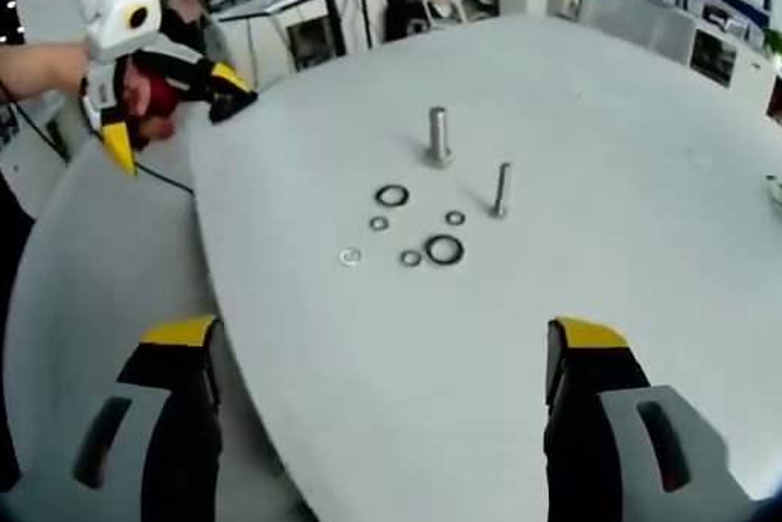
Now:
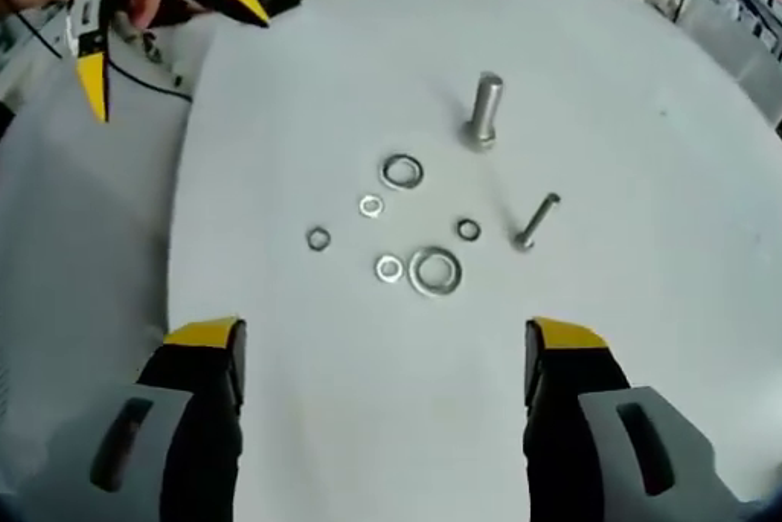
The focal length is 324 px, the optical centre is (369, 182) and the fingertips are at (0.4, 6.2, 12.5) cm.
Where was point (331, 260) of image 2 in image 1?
[363, 267]
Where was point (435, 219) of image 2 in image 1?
[429, 218]
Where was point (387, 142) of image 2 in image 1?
[372, 181]
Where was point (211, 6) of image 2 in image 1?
[197, 90]
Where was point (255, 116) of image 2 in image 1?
[257, 187]
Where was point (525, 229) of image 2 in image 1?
[495, 203]
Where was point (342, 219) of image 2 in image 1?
[360, 238]
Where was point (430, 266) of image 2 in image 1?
[438, 248]
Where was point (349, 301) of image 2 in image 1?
[388, 289]
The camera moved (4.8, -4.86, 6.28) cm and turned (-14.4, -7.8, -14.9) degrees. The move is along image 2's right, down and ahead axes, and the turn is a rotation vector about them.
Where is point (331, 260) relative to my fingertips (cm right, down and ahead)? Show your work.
Same point in image 1: (363, 267)
Lens distortion: small
Corrected for the turn = (363, 267) rotated by (14.4, 7.8, 14.9) degrees = (396, 186)
Disparity in y = 186 − 260 = -74 px
Pixels from centre = 186 − 182 = 4 px
Depth = (focal length × move down − pixels from centre × move ahead) ÷ disparity = (324 × (-4.86) − 4 × 6.28) ÷ (-74) = (-1574.64 − 25.12) ÷ (-74) = -1599.76 ÷ (-74) = 21.6 cm
Right of the camera = (x − centre x) × depth ÷ focal length = (331 − 369) × 21.6 ÷ 324 = -2.5 cm
Down from the camera = (y − centre y) × depth ÷ focal length = (260 − 182) × 21.6 ÷ 324 = 5.2 cm
Offset = (right, down, depth) − fingertips = (-2.5, 5.2, 21.6) − (0.4, 6.2, 12.5) = (-2.9, -1.0, 9.1) cm
Between the fingers? no
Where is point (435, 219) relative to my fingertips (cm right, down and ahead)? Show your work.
Same point in image 1: (429, 218)
Lens distortion: small
Corrected for the turn = (429, 218) rotated by (14.4, 7.8, 14.9) degrees = (475, 157)
Disparity in y = 157 − 219 = -62 px
Pixels from centre = 157 − 182 = -25 px
Depth = (focal length × move down − pixels from centre × move ahead) ÷ disparity = (324 × (-4.86) − (-25) × 6.28) ÷ (-62) = (-1574.64 − (-157)) ÷ (-62) = -1417.64 ÷ (-62) = 22.9 cm
Right of the camera = (x − centre x) × depth ÷ focal length = (435 − 369) × 22.9 ÷ 324 = 4.7 cm
Down from the camera = (y − centre y) × depth ÷ focal length = (219 − 182) × 22.9 ÷ 324 = 2.6 cm
Offset = (right, down, depth) − fingertips = (4.7, 2.6, 22.9) − (0.4, 6.2, 12.5) = (4.3, -3.6, 10.4) cm
Between the fingers? no
